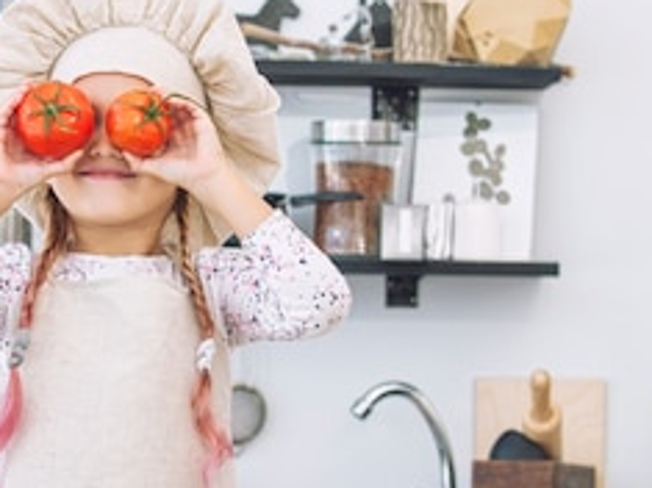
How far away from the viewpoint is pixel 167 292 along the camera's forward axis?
2653 mm

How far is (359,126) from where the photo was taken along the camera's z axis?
4.04m

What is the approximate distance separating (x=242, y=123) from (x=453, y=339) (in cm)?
159

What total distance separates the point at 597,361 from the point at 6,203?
1979 millimetres

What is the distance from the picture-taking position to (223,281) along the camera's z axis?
271 cm

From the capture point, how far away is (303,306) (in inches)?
101

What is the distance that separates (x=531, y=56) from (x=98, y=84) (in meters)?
1.61

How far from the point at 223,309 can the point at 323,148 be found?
1.36m

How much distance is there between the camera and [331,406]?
421 centimetres

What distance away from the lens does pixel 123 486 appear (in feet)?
8.43

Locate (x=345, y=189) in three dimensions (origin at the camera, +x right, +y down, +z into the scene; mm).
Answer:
(32, -91, 4044)

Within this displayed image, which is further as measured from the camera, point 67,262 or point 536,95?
point 536,95

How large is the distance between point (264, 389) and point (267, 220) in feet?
5.44

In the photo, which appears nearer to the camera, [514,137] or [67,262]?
[67,262]

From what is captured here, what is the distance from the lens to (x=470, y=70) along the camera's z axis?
410 centimetres

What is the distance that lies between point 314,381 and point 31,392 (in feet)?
5.31

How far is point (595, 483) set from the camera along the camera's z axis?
4.10 meters

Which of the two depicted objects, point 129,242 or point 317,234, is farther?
point 317,234

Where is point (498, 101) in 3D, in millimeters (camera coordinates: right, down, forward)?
(301, -251, 4257)

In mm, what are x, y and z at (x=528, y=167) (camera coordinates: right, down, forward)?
(349, -132, 4199)

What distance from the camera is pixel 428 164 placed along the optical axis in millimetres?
4228
